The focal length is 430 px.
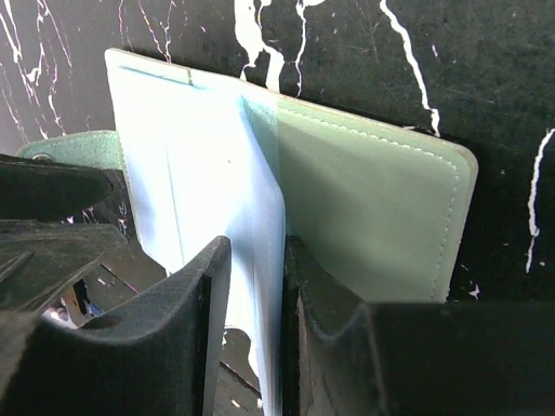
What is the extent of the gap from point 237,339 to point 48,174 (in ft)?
0.395

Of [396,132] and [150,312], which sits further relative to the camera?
[396,132]

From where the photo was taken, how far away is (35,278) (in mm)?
169

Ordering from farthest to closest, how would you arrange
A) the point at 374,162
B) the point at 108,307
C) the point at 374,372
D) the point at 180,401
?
1. the point at 108,307
2. the point at 374,162
3. the point at 180,401
4. the point at 374,372

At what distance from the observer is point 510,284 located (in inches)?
4.18

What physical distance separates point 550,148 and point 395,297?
0.058 metres

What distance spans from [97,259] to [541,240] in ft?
0.526

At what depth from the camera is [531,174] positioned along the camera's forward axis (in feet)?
0.304

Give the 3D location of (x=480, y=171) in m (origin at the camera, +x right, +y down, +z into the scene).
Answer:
(0.048, -0.009, 0.100)

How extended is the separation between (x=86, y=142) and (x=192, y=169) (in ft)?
0.265

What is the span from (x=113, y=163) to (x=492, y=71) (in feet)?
0.591

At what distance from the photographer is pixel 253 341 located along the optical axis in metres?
0.198

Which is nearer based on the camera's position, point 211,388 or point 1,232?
point 211,388

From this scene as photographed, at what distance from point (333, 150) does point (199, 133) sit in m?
0.059

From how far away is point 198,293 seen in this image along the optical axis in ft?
0.306

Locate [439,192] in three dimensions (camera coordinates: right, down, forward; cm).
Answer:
(3.9, -0.4, 10.3)

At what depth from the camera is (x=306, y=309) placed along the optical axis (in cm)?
8.1

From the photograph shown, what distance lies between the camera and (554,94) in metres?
0.084

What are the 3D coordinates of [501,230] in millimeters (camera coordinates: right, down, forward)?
(54, 5, 102)

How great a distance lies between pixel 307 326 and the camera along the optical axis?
0.068m

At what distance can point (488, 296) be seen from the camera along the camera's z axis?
4.38 inches

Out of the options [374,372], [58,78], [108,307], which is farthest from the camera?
[108,307]

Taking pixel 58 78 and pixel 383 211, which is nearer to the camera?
pixel 383 211
